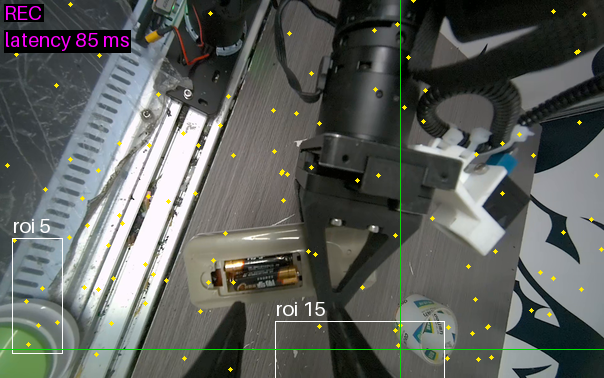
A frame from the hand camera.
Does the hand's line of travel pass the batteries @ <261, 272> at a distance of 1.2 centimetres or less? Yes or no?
no
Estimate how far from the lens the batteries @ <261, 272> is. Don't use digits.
fourteen centimetres
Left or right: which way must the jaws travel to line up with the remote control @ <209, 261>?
left
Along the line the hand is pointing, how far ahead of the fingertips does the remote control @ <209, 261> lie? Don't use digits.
four centimetres
